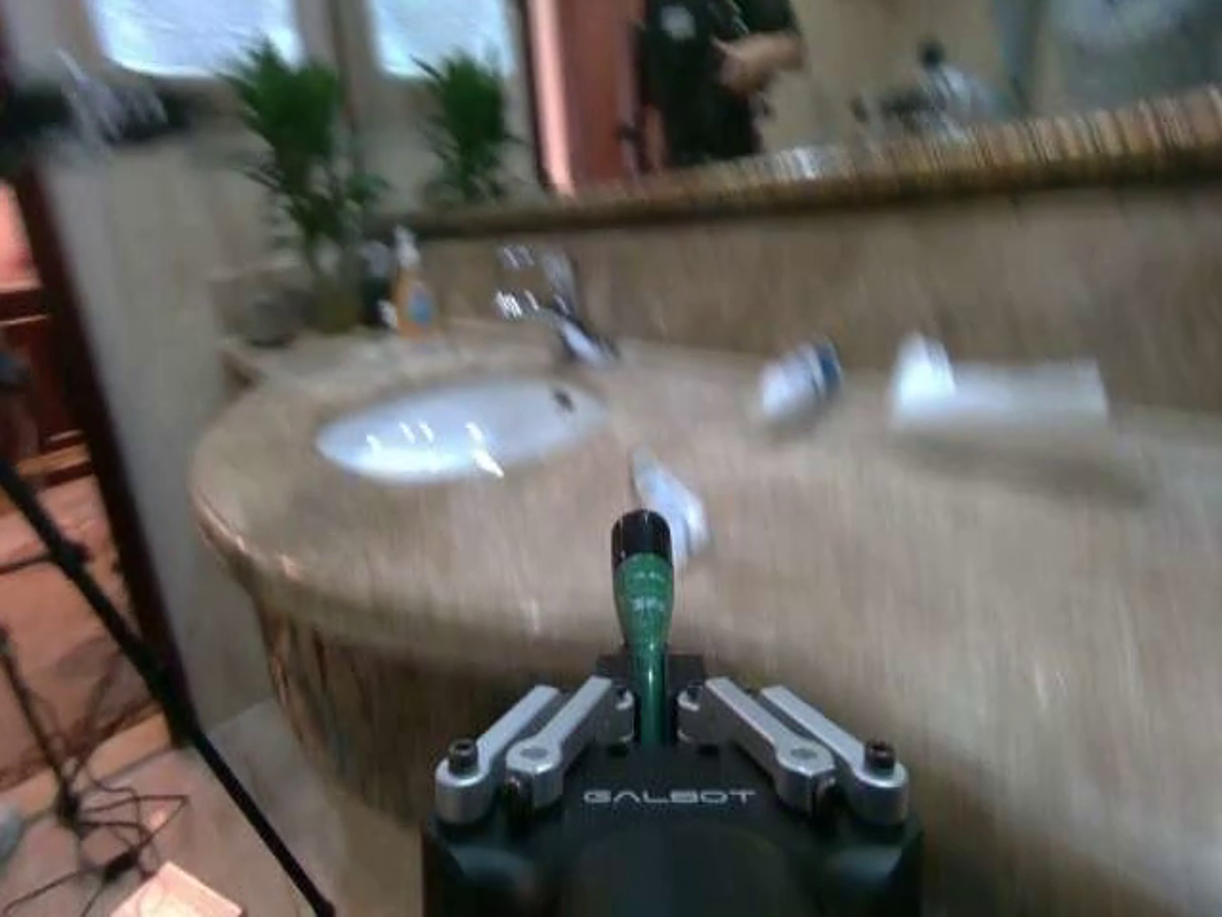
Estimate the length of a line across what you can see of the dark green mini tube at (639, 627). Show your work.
Actual size: about 1.6 cm
Edges: (621, 627), (669, 627)
Size in pixels = 669 - 621 = 48 px
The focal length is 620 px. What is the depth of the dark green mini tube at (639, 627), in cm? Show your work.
Distance = focal length * actual size / size in pixels = 620 * 1.6 / 48 = 20.7 cm
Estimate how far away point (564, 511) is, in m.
0.473
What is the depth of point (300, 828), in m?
1.333
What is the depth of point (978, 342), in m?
0.569
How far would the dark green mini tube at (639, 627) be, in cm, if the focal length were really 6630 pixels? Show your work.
Distance = focal length * actual size / size in pixels = 6630 * 1.6 / 48 = 221.0 cm
